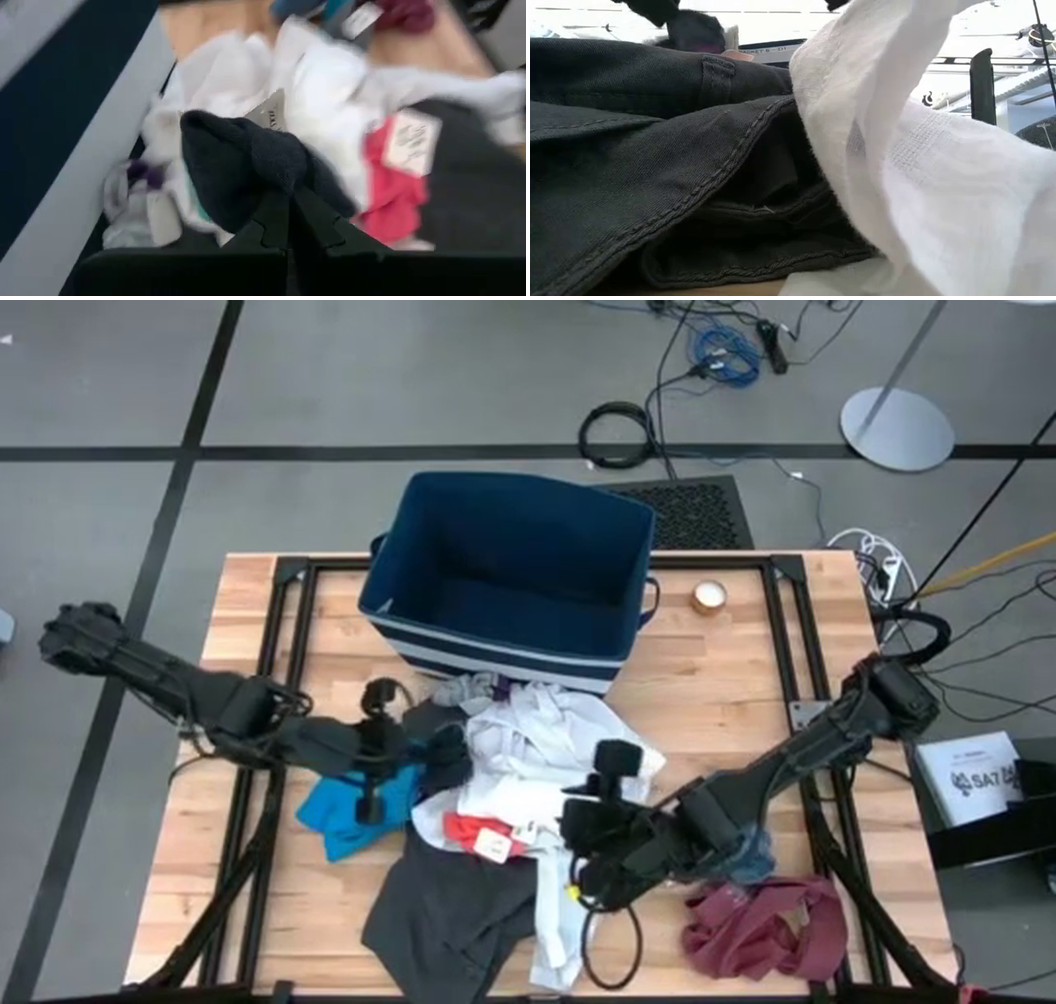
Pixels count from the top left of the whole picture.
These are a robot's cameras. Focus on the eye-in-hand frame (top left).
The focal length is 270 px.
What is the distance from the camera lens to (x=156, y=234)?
243 millimetres

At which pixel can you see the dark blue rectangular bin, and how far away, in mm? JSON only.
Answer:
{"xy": [56, 107], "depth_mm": 184}

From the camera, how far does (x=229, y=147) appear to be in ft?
0.387

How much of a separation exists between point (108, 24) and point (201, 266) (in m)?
0.256

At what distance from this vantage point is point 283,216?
7.5 cm

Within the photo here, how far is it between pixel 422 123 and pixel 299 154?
0.163 meters

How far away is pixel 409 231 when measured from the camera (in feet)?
0.655

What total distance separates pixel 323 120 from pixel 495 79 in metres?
0.209

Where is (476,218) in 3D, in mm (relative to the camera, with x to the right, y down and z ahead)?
(188, 61, 234)

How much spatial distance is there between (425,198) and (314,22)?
1.277ft

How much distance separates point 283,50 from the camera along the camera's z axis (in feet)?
1.037

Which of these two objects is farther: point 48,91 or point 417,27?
point 417,27

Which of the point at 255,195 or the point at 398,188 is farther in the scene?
the point at 398,188

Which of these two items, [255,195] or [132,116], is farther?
[132,116]

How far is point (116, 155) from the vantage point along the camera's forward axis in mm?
253

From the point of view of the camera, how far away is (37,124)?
0.172m

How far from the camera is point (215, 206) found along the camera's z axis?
0.396ft

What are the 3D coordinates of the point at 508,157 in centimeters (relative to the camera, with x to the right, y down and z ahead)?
(21.9, 0.6, 23.7)
